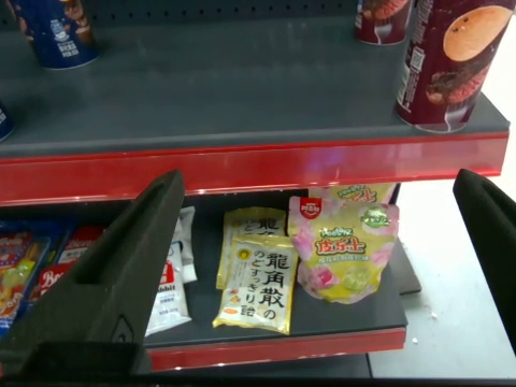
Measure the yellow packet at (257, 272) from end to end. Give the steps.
Physical size ~ 18.2 cm
Edge pixels: (251, 327), (262, 236)
Apparent size = sqrt((262 - 251)**2 + (327 - 236)**2) = 92 px
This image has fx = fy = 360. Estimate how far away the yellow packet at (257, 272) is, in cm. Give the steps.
Distance from the camera = focal length * physical size / apparent size = 360 * 18.2 / 92 = 71.2 cm
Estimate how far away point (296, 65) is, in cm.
40.7
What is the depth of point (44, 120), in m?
0.325
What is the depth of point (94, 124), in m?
0.322
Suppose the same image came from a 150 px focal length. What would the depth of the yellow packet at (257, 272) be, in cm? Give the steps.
Distance from the camera = focal length * physical size / apparent size = 150 * 18.2 / 92 = 29.7 cm
